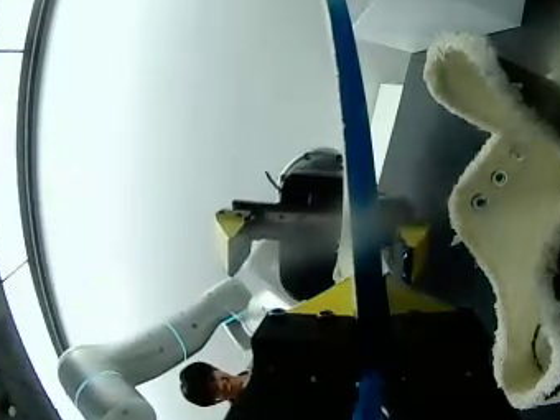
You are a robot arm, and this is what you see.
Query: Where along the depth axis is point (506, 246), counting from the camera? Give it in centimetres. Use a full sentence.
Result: The depth of point (506, 246) is 16.4 cm.
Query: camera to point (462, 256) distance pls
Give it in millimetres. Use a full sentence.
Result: The estimated depth of point (462, 256) from the camera is 332 mm.
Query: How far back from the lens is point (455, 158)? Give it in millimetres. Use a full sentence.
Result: Along the camera's viewing axis, point (455, 158) is 373 mm out.
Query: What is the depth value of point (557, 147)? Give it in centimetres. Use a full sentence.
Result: Seen from the camera, point (557, 147) lies at a depth of 8.3 cm.
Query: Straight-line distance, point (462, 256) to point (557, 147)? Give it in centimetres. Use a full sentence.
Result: As the crow flies, point (462, 256) to point (557, 147) is 27.8 cm.
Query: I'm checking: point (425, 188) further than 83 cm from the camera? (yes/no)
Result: no
